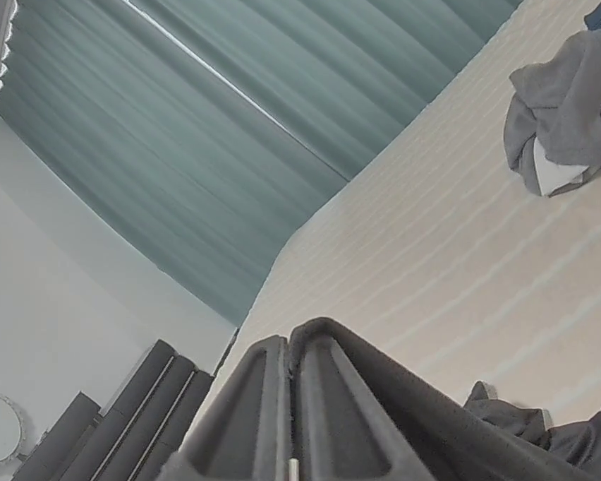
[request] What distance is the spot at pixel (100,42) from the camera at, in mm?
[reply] 1810 mm
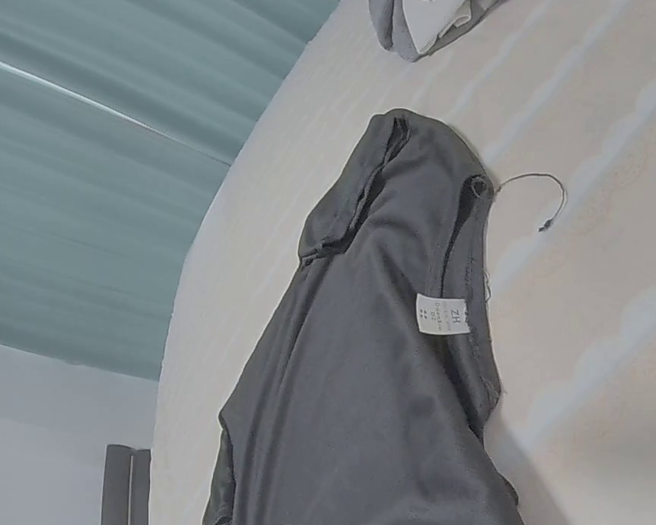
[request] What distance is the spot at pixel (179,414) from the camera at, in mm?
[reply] 809 mm
